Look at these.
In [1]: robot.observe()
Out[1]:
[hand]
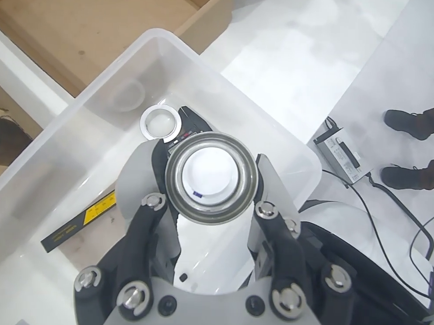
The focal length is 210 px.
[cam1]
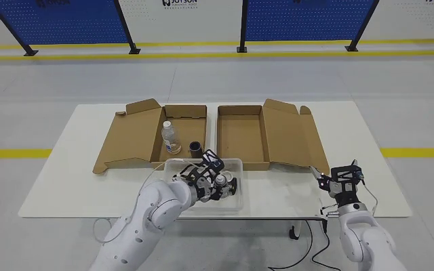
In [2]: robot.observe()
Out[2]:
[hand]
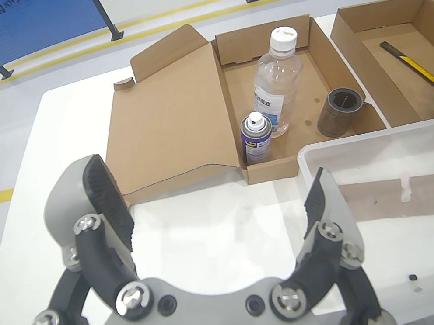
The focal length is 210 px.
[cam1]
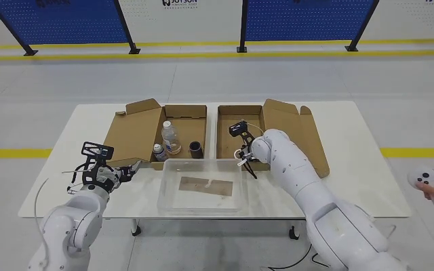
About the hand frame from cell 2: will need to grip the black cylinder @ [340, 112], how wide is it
The real width of the black cylinder @ [340, 112] is roughly 2.0 in.
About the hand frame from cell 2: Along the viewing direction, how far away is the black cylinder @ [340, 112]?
The black cylinder @ [340, 112] lies at roughly 12.2 in from the camera.
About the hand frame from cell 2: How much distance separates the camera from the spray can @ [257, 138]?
The distance from the camera to the spray can @ [257, 138] is 11.4 in.
